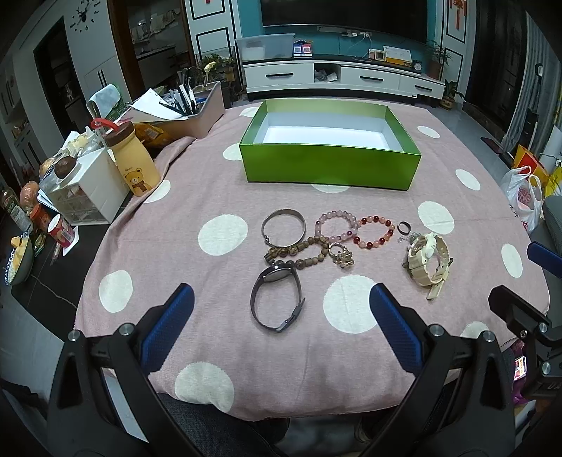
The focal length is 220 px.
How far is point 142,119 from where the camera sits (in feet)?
1.152

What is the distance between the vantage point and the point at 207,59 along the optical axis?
145.0 cm

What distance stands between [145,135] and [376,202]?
490mm

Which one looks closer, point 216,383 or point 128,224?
point 216,383

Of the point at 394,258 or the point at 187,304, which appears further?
the point at 394,258

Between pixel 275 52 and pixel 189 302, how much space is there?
1.969 meters

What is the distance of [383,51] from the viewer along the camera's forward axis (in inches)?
57.48

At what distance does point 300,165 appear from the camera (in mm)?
313

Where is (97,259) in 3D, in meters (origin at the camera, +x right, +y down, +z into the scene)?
(-0.290, 0.058, 0.245)

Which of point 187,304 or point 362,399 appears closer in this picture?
point 187,304

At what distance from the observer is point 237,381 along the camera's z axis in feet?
0.559

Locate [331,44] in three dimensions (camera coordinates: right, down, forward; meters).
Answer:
(0.491, -1.720, 1.518)

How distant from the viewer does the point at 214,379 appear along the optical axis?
171 mm

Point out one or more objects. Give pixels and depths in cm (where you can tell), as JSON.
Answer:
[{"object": "cream watch", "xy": [426, 259], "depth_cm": 20.0}, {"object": "small dark ring", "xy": [404, 228]}, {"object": "metal bangle", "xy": [283, 228]}, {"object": "wooden bead bracelet", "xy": [298, 248]}, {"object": "dark watch", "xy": [275, 303], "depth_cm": 22.5}, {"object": "red bead bracelet", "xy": [376, 232]}]

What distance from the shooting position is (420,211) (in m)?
0.288

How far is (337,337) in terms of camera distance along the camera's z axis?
19.5 cm

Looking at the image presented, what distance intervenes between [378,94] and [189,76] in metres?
1.888

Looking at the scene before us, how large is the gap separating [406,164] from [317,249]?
18.8 centimetres
